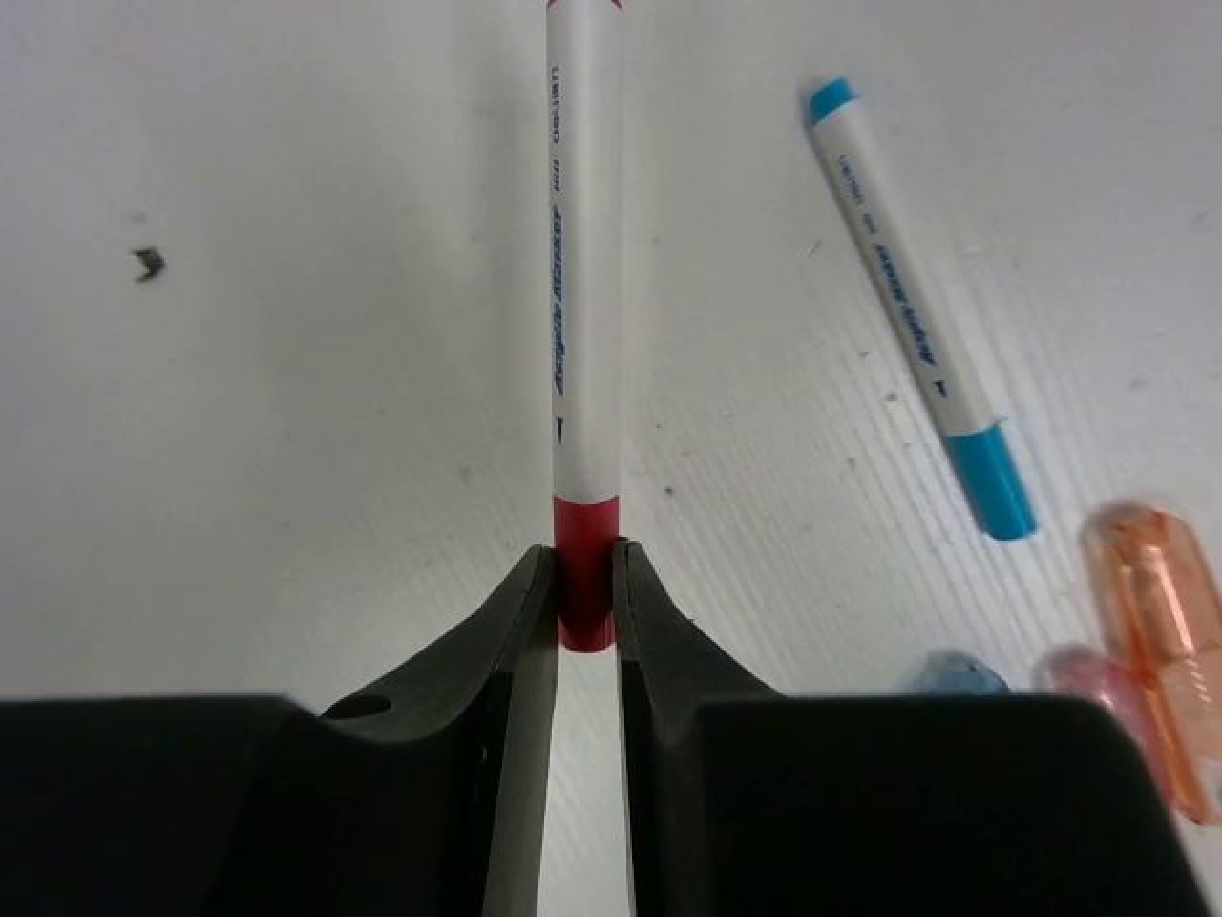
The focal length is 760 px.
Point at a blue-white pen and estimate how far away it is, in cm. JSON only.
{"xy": [909, 291], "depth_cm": 18.3}
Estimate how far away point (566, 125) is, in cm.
12.7
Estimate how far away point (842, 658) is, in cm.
20.6
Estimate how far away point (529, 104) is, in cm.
19.2
